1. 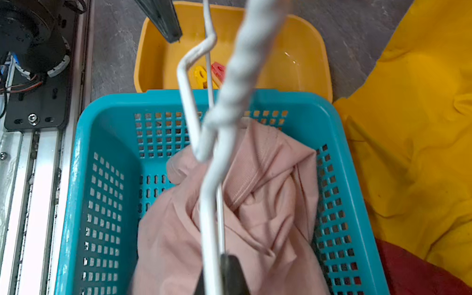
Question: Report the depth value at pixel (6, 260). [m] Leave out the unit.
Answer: 0.336

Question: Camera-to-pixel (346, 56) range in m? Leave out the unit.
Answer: 0.510

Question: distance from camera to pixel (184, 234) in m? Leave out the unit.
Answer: 0.275

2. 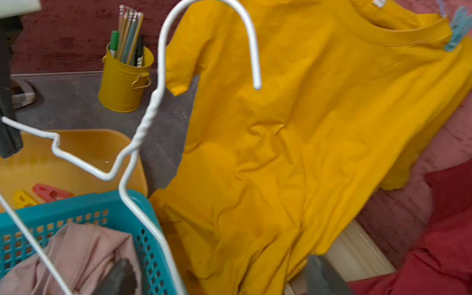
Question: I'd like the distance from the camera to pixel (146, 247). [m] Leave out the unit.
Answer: 0.412

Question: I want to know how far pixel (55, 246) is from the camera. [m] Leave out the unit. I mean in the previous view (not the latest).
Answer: 0.352

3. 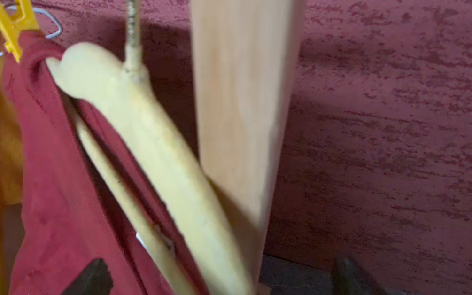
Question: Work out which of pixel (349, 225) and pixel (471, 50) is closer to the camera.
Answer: pixel (471, 50)

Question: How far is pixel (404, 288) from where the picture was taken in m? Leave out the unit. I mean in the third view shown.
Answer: 0.531

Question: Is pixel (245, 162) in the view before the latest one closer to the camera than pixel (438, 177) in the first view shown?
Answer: No.

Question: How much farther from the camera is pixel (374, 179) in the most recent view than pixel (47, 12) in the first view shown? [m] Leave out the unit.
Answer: 0.065

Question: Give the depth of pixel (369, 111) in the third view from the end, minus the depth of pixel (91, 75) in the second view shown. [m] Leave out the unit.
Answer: -0.236

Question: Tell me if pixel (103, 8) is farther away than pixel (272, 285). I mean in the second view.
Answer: Yes.

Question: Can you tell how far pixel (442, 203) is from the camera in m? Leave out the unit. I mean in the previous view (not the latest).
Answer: 0.532

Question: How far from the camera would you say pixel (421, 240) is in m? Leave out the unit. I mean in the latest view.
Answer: 0.432

